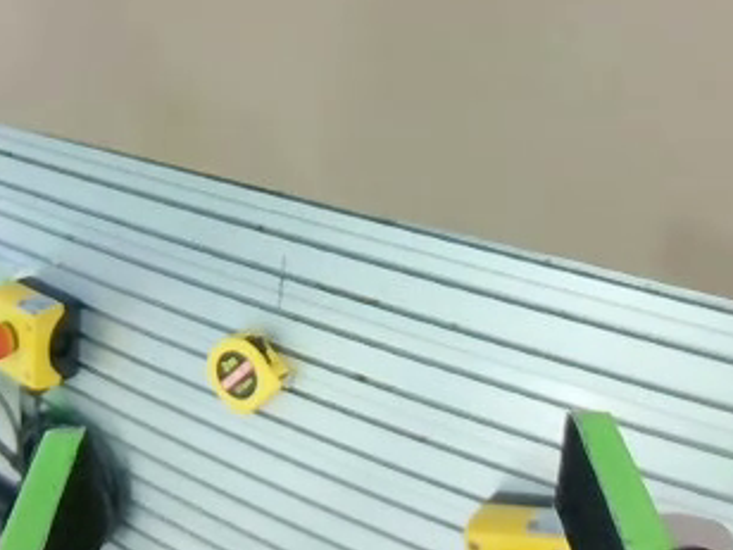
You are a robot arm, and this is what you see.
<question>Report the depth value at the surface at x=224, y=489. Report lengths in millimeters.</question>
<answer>732 mm.</answer>
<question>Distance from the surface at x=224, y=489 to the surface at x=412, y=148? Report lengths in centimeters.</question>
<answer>42.8 cm.</answer>
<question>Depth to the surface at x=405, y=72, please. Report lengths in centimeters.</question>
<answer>40.7 cm.</answer>
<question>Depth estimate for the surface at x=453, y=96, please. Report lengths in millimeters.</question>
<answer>399 mm.</answer>
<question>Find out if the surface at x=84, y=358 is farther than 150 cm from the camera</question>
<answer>Nope.</answer>
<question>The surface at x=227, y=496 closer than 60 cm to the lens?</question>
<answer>Nope.</answer>
